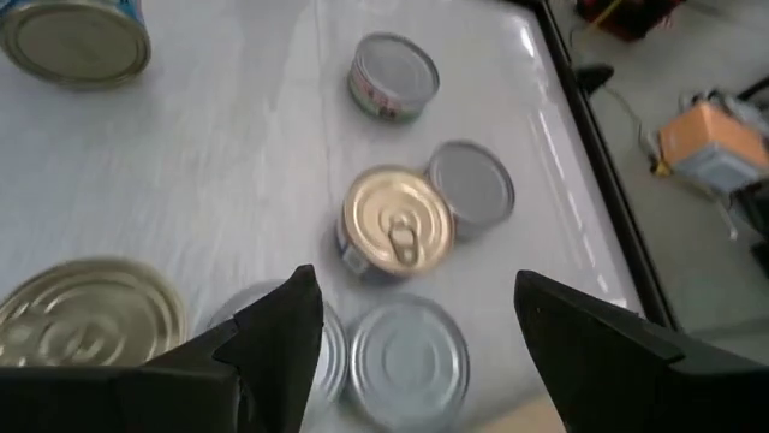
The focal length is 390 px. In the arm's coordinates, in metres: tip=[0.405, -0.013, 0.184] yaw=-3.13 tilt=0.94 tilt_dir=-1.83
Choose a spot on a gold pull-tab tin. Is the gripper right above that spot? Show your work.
Gold pull-tab tin: at (397, 225)
Spot straight below the gripper: (309, 377)
Gap right in the image ≈ 0.044 m
Gap up in the image ≈ 0.098 m
Image right, in the arm's axes = (cos(yaw), sin(yaw)) = (cos(-3.13), sin(-3.13)) = (-1.000, -0.012)
Image up, in the arm's axes = (-sin(yaw), cos(yaw)) = (0.012, -1.000)
Move = gap right × image right + gap up × image up = 0.044 × (-1.000, -0.012) + 0.098 × (0.012, -1.000) = (-0.043, -0.099) m
Target = tip + move = (0.405, -0.013) + (-0.043, -0.099) = (0.362, -0.112) m
Length of the move = √((-0.043)² + (-0.099)²) = 0.108 m
Lined up (within 0.02 m)? 0.108 ≥ 0.02, so no
